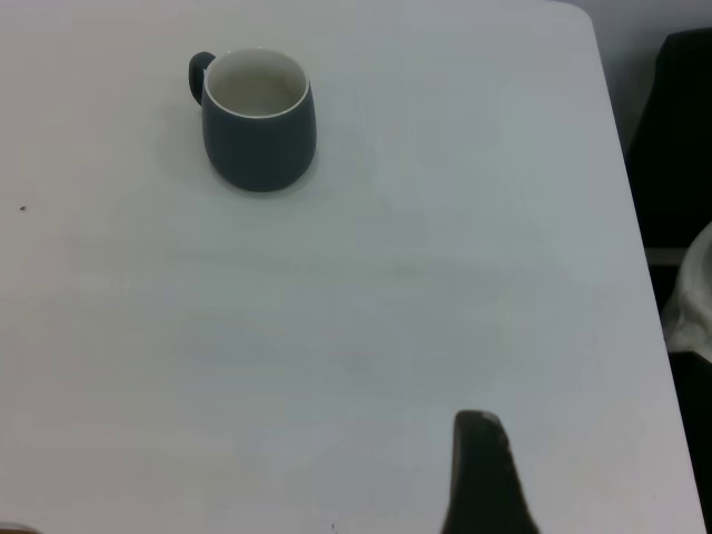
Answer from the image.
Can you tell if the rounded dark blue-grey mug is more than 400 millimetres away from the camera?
yes

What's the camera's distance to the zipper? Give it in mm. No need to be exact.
zipper not visible

